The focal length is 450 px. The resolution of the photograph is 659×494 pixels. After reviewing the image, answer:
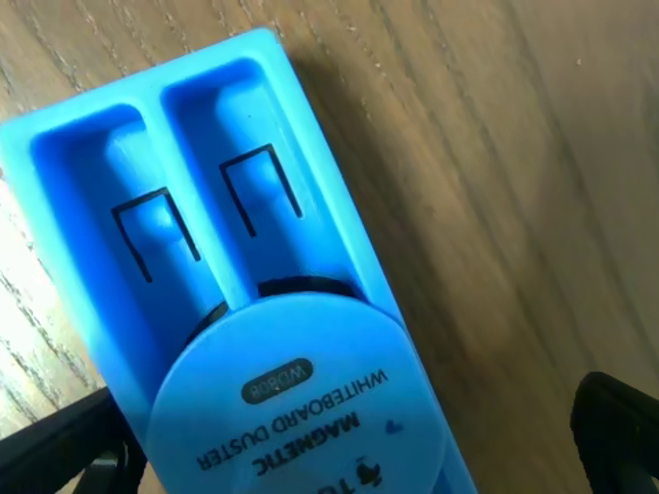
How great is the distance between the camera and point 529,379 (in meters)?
0.116

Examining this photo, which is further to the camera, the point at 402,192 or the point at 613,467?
the point at 402,192

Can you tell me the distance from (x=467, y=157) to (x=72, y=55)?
91 mm

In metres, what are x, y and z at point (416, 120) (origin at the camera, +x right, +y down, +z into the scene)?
(0.021, -0.031, 0.107)

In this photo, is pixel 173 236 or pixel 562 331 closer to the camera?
pixel 173 236

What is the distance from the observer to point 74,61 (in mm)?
96

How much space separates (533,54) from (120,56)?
9.7cm

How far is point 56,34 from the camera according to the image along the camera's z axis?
3.74 inches

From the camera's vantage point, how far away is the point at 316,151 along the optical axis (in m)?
0.083

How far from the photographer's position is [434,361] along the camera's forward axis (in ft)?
0.366

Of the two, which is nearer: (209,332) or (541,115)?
(209,332)

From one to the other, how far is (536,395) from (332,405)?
67 millimetres

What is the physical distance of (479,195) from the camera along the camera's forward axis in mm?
110

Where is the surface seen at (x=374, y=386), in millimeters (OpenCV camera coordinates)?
(8, 25, 81)

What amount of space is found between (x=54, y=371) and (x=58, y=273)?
3.5 centimetres

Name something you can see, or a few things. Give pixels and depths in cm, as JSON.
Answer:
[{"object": "blue whiteboard duster", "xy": [239, 316], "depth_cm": 7.8}]

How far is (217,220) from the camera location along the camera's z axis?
82mm

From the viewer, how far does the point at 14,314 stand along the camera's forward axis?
0.098 metres
